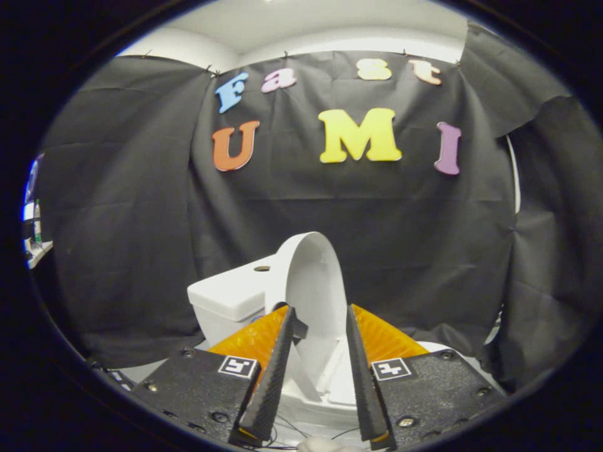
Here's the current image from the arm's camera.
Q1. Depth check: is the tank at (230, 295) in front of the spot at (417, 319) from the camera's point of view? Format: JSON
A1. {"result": true}

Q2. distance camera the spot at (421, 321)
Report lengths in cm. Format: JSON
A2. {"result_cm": 90.3}

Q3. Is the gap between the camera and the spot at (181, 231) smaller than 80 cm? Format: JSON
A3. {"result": false}

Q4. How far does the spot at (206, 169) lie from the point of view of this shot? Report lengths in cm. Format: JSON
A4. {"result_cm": 108.3}

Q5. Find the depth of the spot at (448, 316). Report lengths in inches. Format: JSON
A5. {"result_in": 32.0}

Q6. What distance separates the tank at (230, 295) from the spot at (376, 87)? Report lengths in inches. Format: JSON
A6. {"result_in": 47.3}

